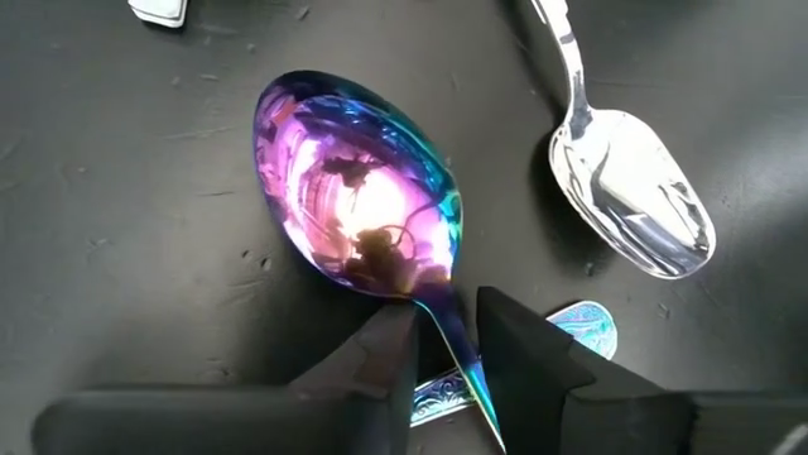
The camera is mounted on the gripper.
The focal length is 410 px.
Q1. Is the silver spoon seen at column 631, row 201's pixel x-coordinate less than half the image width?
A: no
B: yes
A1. A

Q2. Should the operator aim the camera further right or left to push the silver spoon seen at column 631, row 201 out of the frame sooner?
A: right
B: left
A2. B

